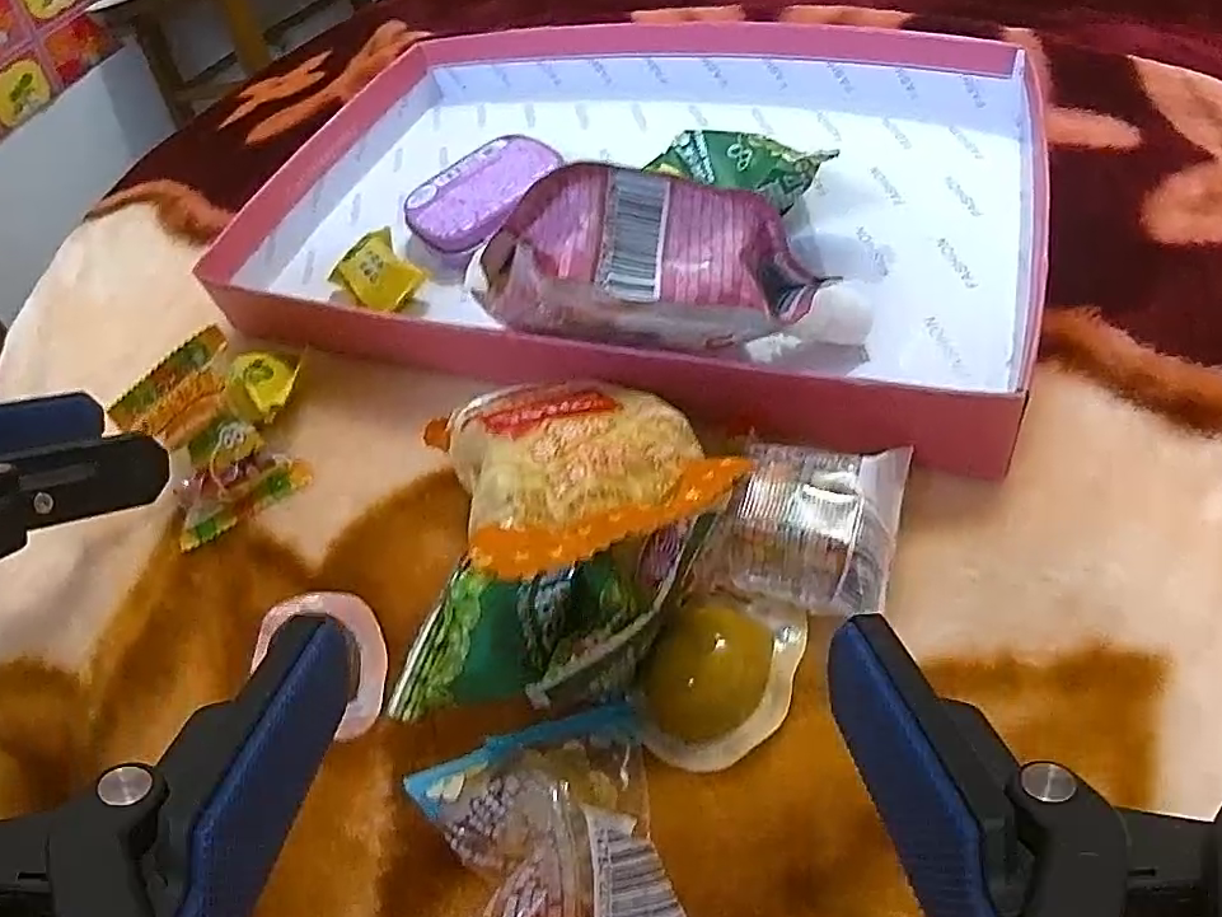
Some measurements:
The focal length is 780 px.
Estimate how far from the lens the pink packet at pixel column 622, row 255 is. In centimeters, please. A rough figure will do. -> 15 cm
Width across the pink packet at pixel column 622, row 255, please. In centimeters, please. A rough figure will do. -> 4 cm
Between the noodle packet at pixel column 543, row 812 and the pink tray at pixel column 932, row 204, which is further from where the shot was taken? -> the pink tray
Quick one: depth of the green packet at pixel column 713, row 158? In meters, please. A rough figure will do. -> 0.22 m
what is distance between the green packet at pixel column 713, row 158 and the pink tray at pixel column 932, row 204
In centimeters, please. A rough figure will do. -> 8 cm
